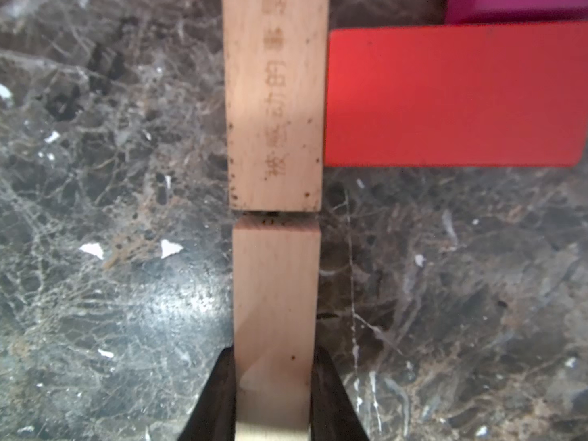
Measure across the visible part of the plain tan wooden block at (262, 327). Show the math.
Physical size ≈ 2.4 cm
Opposite edges: (234, 327), (315, 327)
Size in the image = 315 − 234 = 81 px
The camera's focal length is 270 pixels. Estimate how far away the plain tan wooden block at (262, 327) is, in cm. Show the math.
Distance = focal length × physical size ÷ size in the image = 270 × 2.4 ÷ 81 = 8.0 cm
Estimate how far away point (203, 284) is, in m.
0.10
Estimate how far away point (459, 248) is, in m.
0.09
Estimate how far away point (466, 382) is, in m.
0.10
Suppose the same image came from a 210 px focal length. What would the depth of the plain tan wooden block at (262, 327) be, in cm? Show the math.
Distance = focal length × physical size ÷ size in the image = 210 × 2.4 ÷ 81 = 6.2 cm
